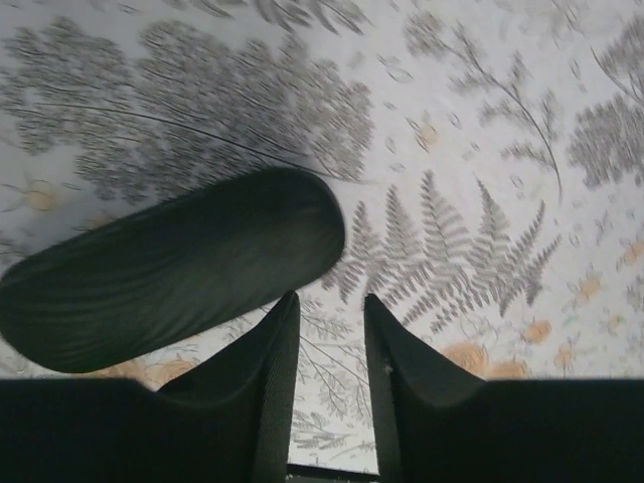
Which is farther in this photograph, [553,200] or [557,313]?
[557,313]

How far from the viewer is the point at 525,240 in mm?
244

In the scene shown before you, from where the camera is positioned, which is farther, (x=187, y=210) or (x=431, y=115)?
(x=431, y=115)

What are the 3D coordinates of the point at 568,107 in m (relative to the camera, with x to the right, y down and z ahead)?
(0.123, -0.067, 0.210)

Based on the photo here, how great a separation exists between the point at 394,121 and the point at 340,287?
9.4cm

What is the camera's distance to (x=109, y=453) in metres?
0.031

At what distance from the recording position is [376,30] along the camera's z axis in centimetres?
18.4

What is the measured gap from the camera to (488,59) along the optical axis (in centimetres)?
19.5

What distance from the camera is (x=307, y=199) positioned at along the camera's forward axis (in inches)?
7.25

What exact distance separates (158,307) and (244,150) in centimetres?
7.9

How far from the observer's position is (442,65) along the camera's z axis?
0.194 meters

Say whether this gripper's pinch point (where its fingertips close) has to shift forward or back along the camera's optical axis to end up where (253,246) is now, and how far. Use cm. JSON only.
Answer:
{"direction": "forward", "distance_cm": 3.5}

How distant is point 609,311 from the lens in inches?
10.97

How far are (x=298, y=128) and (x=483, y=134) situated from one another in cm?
9.2

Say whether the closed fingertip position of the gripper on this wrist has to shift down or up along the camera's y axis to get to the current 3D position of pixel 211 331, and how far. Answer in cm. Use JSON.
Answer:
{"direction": "down", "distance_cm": 3.0}

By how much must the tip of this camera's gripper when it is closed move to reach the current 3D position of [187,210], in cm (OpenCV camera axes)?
(-5.9, -3.3, 3.1)

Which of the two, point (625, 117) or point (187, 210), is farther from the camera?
point (625, 117)

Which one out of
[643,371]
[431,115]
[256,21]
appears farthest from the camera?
[643,371]

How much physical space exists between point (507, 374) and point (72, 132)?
0.292m

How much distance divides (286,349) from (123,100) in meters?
0.140

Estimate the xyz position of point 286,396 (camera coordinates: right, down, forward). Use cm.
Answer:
(-0.8, 3.7, 10.3)

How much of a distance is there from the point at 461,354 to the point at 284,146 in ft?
0.582

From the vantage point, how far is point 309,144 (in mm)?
203

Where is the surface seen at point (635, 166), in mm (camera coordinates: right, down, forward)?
(173, -42, 231)

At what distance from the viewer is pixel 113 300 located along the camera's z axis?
0.614ft

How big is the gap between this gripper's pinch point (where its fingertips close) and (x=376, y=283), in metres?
0.098

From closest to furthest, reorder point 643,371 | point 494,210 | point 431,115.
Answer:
1. point 431,115
2. point 494,210
3. point 643,371
